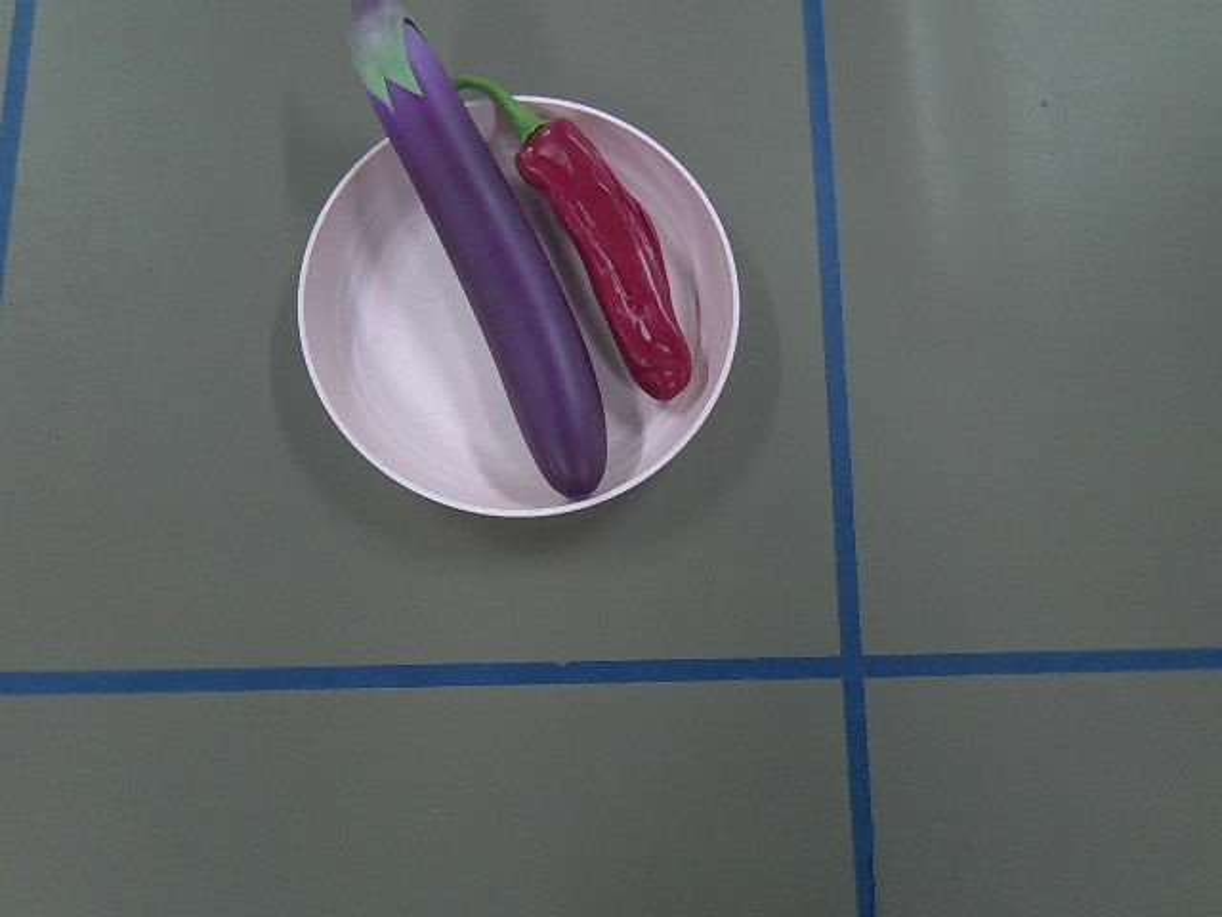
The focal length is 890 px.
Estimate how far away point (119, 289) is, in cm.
42.4
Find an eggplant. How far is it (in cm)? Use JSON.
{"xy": [506, 287], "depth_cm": 38.6}
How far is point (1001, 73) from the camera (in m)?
0.462
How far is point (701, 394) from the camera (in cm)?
40.7
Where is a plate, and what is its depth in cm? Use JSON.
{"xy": [411, 383], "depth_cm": 41.6}
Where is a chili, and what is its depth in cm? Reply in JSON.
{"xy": [611, 258], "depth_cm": 40.0}
